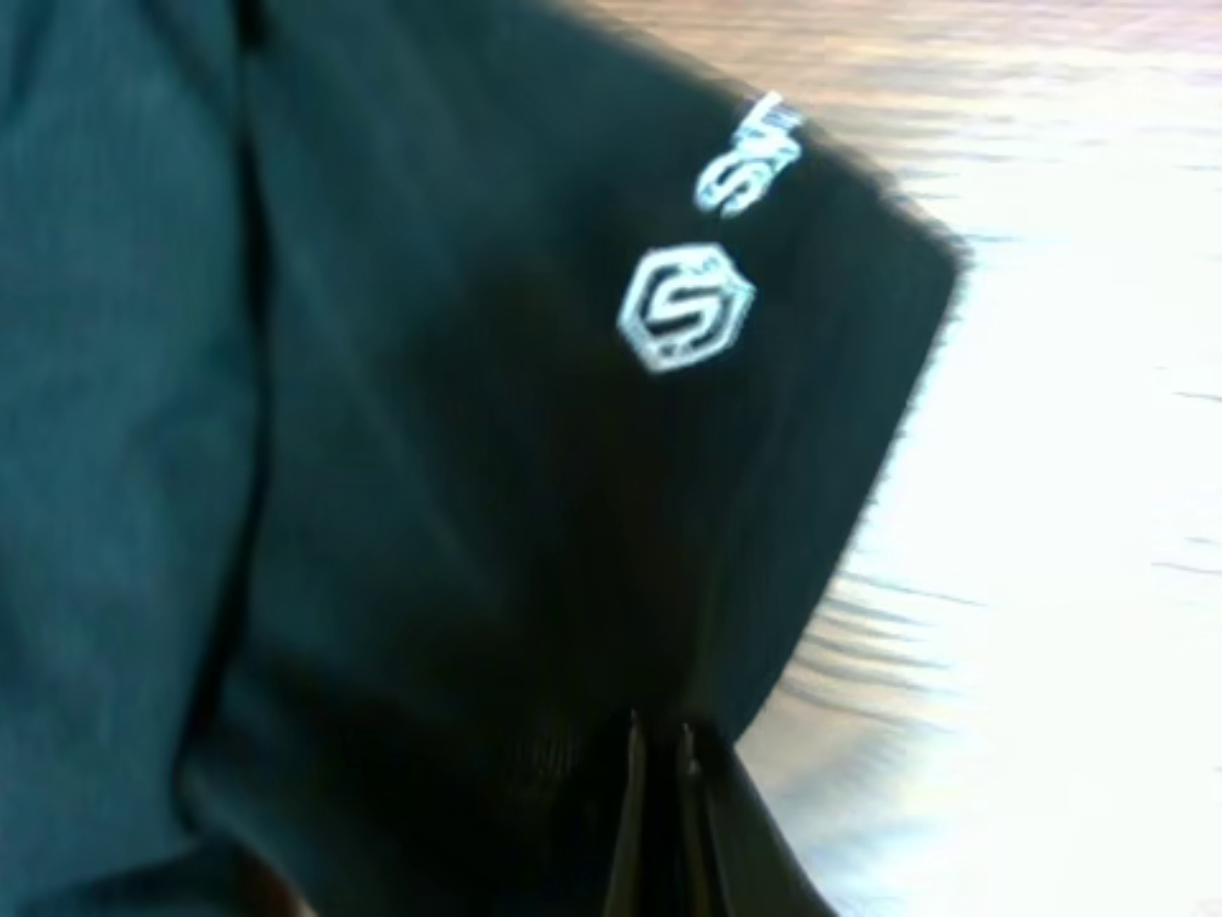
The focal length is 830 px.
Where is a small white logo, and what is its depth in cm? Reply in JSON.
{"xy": [688, 301], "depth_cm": 14.8}
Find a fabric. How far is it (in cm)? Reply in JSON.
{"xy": [324, 561], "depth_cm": 16.6}
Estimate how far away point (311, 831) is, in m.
0.164
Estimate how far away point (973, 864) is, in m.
0.143
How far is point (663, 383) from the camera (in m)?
0.150
